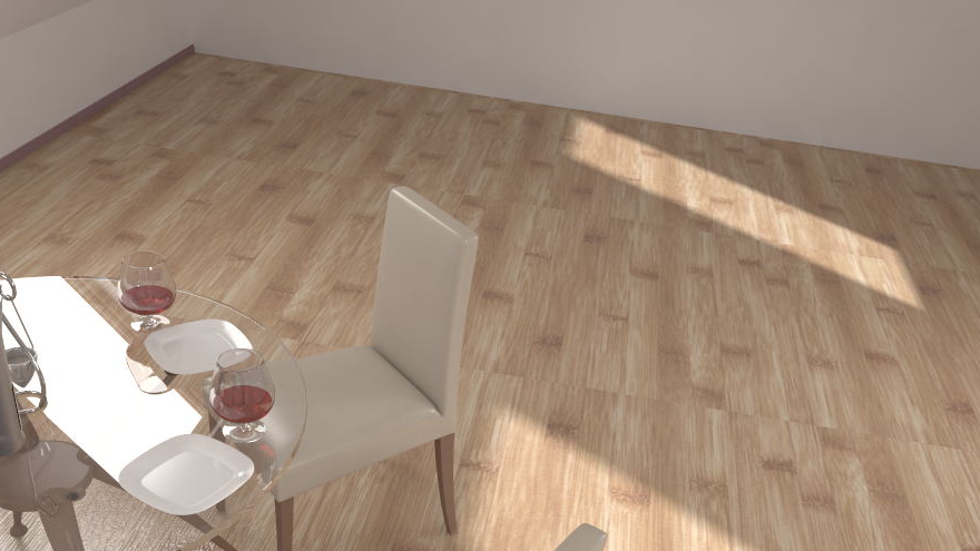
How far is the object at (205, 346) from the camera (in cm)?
238.4
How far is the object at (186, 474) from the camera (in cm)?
199.4
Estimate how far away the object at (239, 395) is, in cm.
210.5
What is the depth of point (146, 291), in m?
2.355
